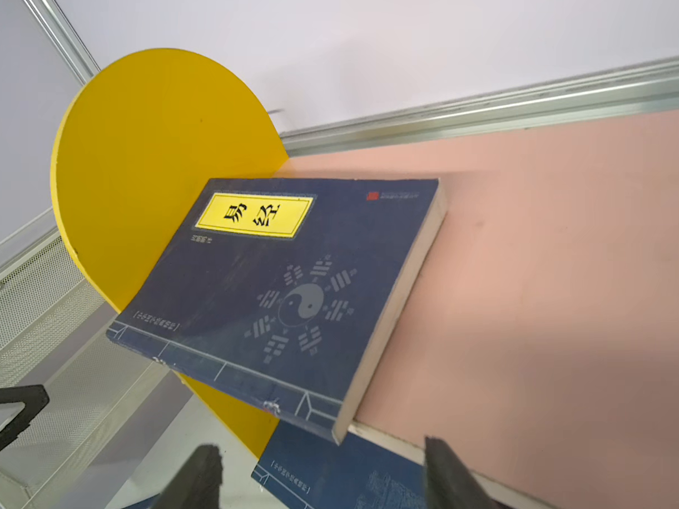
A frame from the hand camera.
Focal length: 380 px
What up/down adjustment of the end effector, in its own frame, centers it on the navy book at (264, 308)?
Shift 2.6 centimeters down.
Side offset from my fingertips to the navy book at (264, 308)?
That's 2.4 centimeters to the left.
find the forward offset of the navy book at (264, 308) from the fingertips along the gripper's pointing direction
9.7 centimeters ahead.
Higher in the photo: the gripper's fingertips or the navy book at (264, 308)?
In the photo, the navy book at (264, 308) appears higher than the gripper's fingertips.
